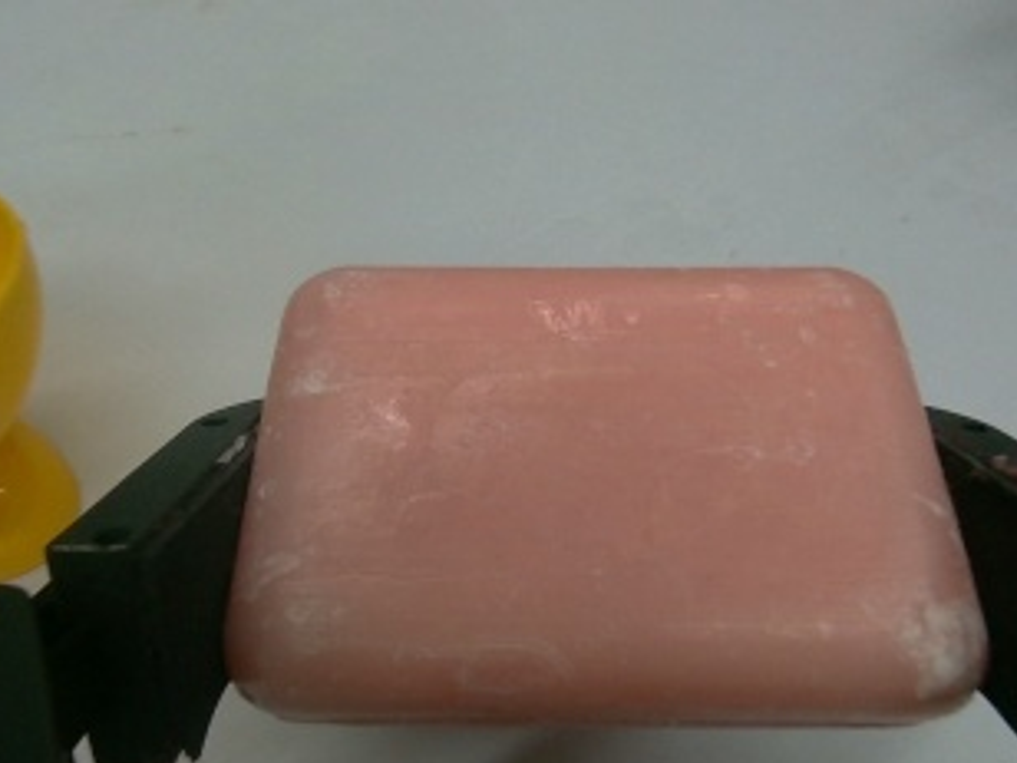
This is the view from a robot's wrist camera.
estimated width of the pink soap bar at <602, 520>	2 inches
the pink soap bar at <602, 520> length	3 inches
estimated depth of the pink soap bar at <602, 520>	3 inches
